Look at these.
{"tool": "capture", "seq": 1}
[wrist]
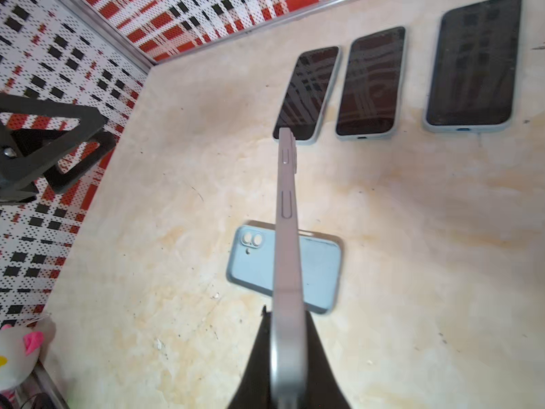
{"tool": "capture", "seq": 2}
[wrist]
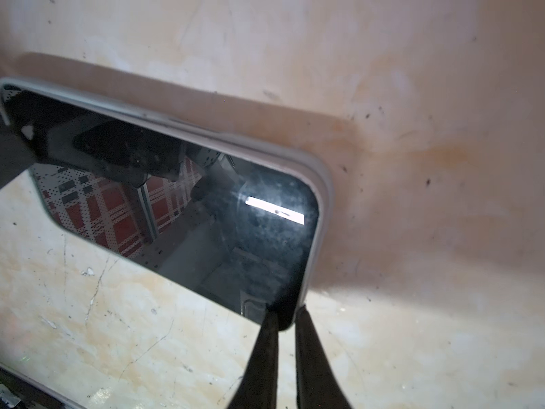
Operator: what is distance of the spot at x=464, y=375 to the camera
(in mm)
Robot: 96
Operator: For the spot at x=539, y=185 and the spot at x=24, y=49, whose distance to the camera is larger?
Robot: spot at x=24, y=49
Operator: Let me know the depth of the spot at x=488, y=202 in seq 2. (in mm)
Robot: 67
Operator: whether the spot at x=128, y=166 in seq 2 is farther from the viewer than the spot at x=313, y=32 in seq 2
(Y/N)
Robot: Y
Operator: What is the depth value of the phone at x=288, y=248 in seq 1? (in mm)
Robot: 76
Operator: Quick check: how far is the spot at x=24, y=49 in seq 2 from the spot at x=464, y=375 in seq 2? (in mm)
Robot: 230
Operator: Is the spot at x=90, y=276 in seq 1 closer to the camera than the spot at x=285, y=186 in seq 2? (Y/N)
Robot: N
